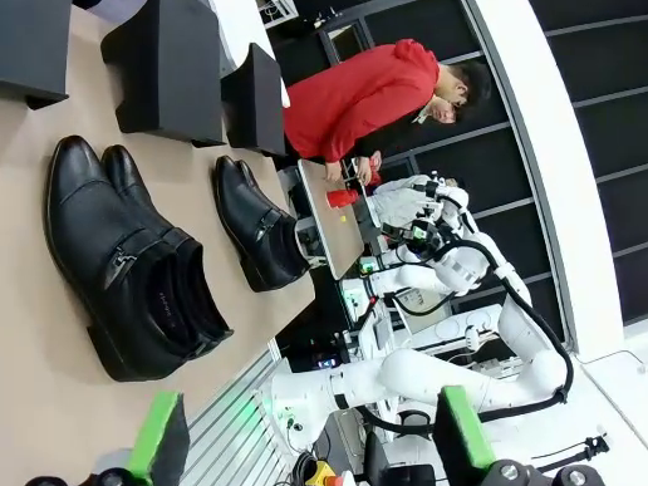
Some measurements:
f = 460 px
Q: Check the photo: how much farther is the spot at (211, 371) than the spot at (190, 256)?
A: 151 mm
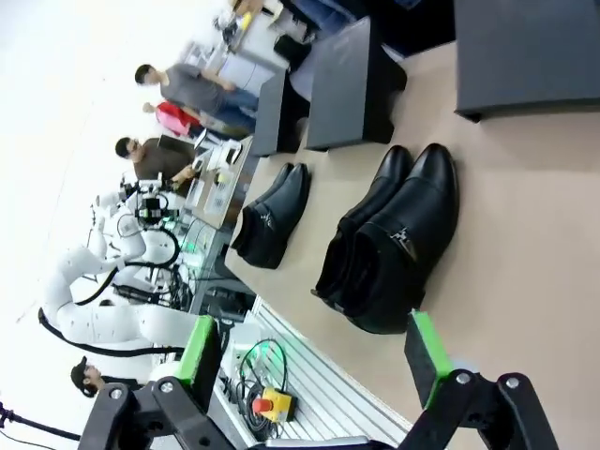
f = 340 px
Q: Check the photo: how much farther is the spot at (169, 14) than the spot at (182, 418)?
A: 4029 mm
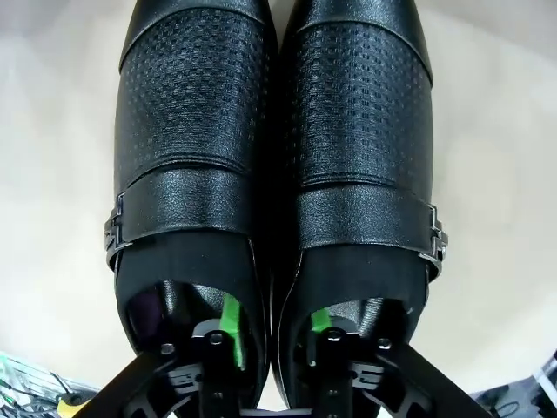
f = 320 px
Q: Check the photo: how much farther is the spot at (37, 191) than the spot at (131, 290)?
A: 79 mm
